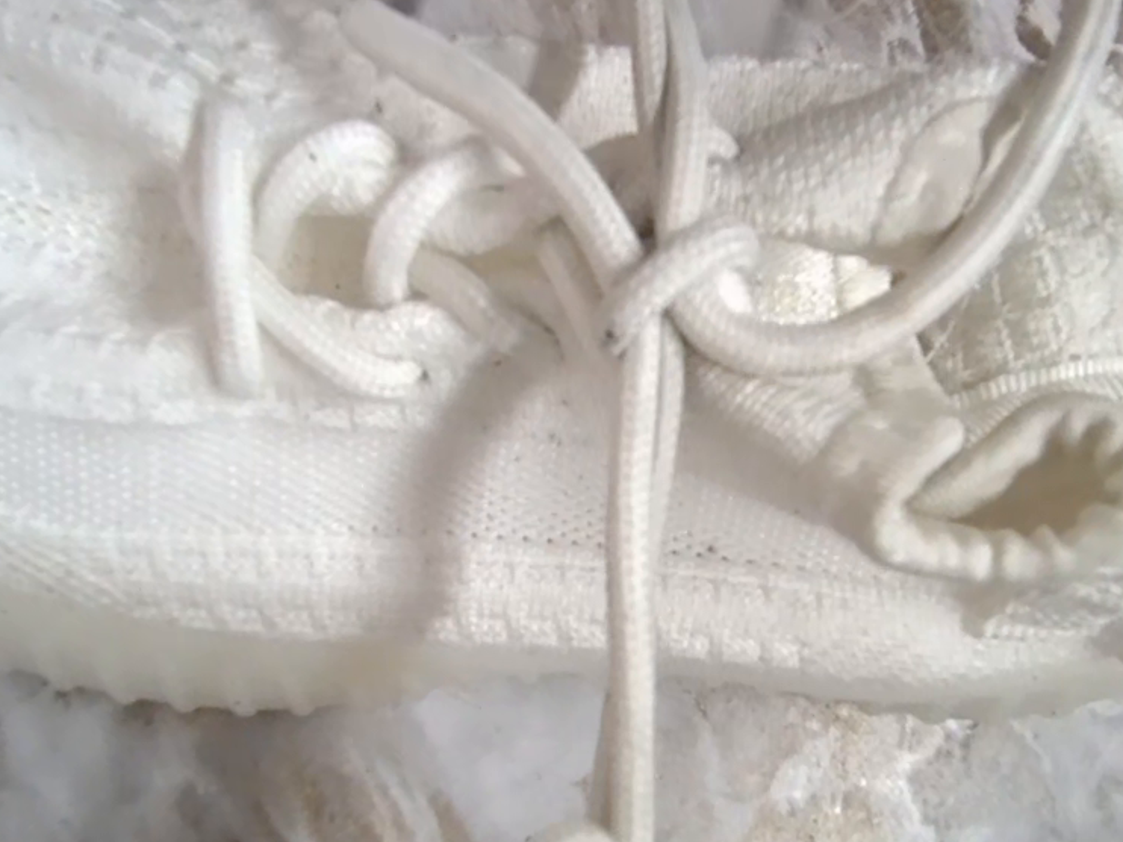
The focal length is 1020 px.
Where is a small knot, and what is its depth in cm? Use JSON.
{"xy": [715, 247], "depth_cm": 10.0}
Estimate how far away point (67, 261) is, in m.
0.11
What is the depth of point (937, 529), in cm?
10.8
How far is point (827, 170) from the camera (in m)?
0.10
